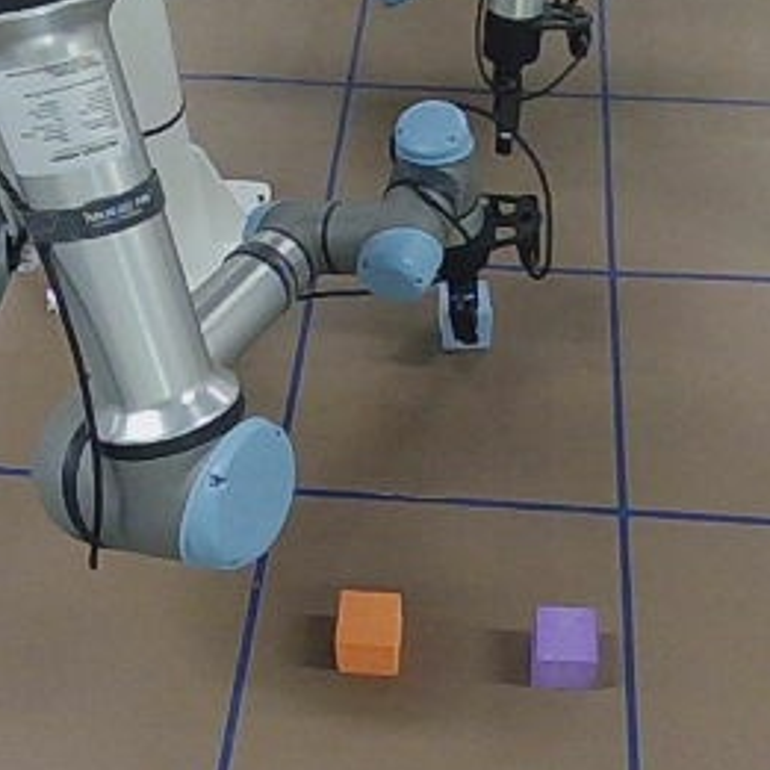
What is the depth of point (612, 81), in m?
1.716
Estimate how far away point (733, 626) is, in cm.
114.8
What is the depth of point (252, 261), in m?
1.057
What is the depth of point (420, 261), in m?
1.056
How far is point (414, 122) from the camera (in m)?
1.079
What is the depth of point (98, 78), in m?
0.657
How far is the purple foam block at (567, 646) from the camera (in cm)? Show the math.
Edge pixels: (567, 603), (567, 688)
Physical span ≈ 8.7 cm
Apparent span = 688 − 603 = 85 px
Focal length ≈ 1090 px
Distance = focal length × physical span / apparent span = 1090 × 8.7 / 85 = 111.6 cm
